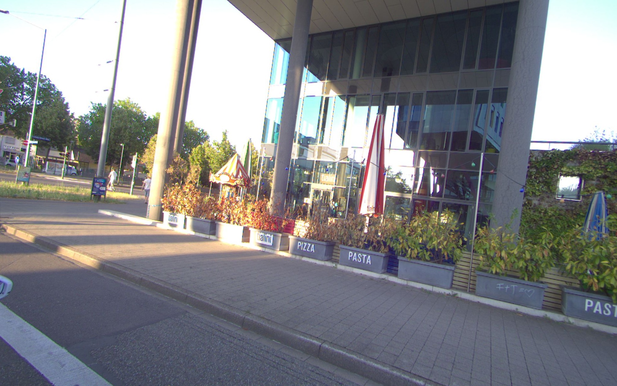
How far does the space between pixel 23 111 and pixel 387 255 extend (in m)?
68.2

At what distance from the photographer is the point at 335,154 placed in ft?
55.4

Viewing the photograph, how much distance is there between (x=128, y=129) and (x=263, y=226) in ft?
196

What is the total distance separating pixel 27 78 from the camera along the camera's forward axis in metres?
51.9

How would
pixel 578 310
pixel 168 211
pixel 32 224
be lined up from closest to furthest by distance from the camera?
pixel 578 310 < pixel 32 224 < pixel 168 211

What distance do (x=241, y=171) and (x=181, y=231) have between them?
3.30m

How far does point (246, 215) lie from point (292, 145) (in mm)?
4413

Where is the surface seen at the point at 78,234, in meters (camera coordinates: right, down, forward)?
(-5.39, 0.73, 7.40)

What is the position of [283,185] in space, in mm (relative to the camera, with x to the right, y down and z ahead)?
(-991, -578, 11924)

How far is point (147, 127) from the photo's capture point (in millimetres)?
68517

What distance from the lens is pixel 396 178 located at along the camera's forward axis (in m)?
75.4

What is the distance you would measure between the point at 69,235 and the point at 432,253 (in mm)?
7811

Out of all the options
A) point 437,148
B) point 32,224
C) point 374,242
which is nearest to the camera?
point 374,242

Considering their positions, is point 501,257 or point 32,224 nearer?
point 501,257

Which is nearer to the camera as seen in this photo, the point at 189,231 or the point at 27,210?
the point at 189,231

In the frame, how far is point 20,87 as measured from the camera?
51.6 metres

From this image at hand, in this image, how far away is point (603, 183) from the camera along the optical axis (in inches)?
604

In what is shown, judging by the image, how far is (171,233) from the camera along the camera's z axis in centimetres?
926

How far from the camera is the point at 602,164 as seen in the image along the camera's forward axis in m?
15.2

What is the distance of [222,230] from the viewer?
28.4 feet

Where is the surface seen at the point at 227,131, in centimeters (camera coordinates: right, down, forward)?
(-821, -669, 3157)

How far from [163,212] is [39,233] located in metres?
3.35

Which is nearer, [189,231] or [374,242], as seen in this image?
[374,242]
